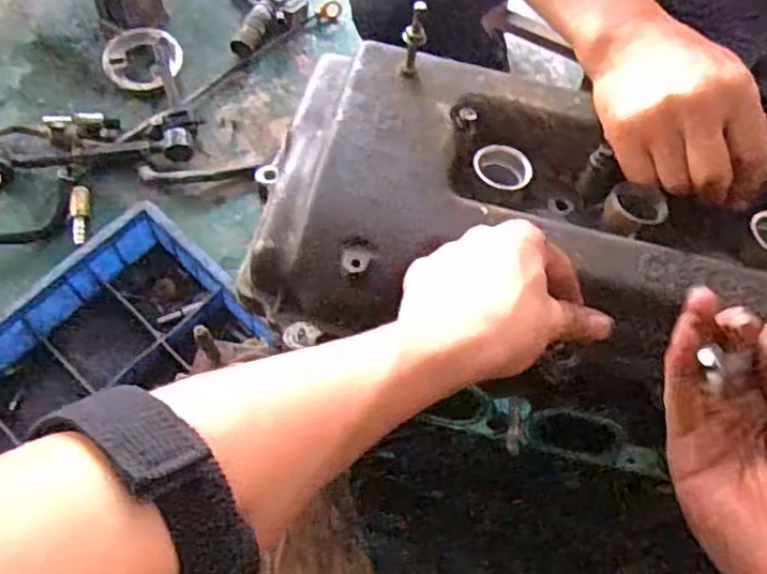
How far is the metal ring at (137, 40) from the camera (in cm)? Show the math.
Edges: (101, 59), (183, 59)
Physical size ≈ 13.0 cm
Apparent size = 183 - 101 = 82 px
Focal length ≈ 710 px
Distance = focal length · physical size / apparent size = 710 · 13.0 / 82 = 112.6 cm
